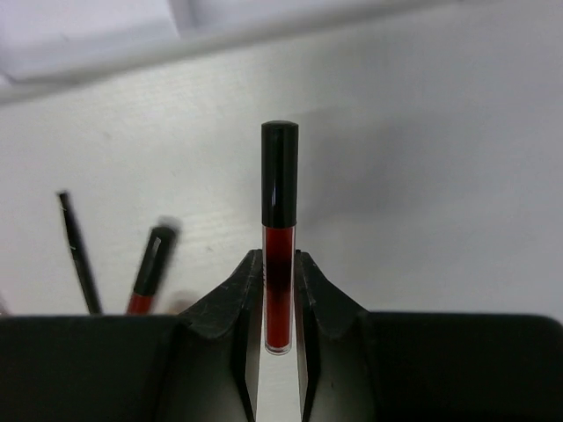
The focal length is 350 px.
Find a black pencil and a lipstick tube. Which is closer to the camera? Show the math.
Black pencil: pixel (76, 248), depth ≈ 19.2 cm
Lipstick tube: pixel (280, 135), depth ≈ 11.8 cm
Depths: 11.8 < 19.2
Closer: lipstick tube
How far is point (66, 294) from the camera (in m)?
0.205
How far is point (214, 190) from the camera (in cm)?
18.3
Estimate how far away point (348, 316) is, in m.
0.078
